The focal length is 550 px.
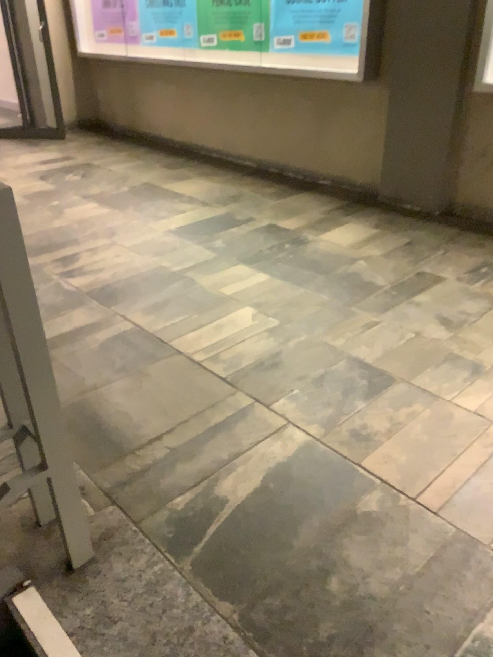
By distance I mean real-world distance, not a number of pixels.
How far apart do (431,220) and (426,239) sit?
0.39 meters

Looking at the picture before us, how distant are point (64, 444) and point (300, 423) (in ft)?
2.66

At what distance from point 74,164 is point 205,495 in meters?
3.97

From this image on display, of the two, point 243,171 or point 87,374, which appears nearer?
point 87,374

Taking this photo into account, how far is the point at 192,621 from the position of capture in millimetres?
1182

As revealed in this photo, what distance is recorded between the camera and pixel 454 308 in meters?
2.38

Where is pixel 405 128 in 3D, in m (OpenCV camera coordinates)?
(1.01, -1.21, 3.45)

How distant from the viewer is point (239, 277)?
8.82ft

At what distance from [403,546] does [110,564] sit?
699 mm

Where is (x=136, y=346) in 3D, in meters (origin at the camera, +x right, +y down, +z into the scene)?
(-0.43, 0.10, 2.17)

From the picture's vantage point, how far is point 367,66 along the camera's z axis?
11.7 feet

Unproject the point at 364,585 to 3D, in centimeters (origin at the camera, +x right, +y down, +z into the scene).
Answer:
(27, 59, 124)

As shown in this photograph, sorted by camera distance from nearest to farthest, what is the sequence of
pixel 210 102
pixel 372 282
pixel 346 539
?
1. pixel 346 539
2. pixel 372 282
3. pixel 210 102

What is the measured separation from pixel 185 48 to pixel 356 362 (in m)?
3.91

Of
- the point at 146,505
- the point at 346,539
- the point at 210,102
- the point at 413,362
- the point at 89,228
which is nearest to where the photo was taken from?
the point at 346,539

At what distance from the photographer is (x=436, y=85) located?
10.6 ft

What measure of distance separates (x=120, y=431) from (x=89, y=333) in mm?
665

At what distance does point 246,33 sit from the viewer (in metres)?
4.28

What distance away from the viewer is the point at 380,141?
146 inches

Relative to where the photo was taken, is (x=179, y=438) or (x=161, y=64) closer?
(x=179, y=438)

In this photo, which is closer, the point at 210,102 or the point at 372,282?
the point at 372,282

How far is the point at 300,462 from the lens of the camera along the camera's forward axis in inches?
62.7

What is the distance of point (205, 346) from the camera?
7.07 feet
